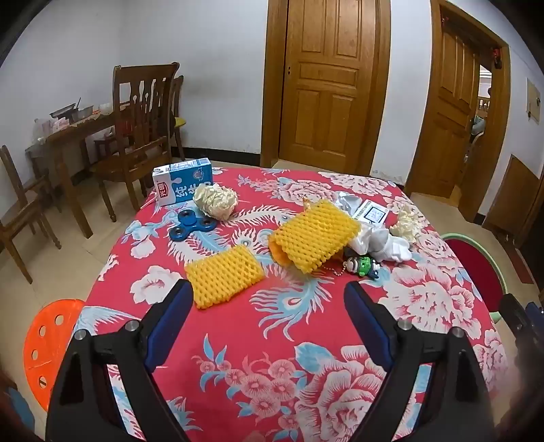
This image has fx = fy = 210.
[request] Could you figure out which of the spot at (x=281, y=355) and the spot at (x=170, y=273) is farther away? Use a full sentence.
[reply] Of the spot at (x=281, y=355) and the spot at (x=170, y=273), the one sitting further away is the spot at (x=170, y=273).
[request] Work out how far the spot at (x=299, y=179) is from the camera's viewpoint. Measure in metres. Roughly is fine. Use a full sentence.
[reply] Along the camera's viewing axis, the spot at (x=299, y=179) is 0.45 meters out.
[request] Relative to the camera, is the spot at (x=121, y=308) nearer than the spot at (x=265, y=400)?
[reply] no
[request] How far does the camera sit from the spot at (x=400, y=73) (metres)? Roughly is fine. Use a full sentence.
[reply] The depth of the spot at (x=400, y=73) is 1.03 meters.
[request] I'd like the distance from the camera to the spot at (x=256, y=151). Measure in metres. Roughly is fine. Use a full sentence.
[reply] In camera coordinates, the spot at (x=256, y=151) has a depth of 1.86 meters.
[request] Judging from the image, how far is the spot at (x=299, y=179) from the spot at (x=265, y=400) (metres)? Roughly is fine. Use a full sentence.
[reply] The distance separating the spot at (x=299, y=179) and the spot at (x=265, y=400) is roughly 0.41 meters.
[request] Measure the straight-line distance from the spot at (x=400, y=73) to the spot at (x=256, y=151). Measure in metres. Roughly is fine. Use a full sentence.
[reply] The direct distance between the spot at (x=400, y=73) and the spot at (x=256, y=151) works out to 1.47 meters.
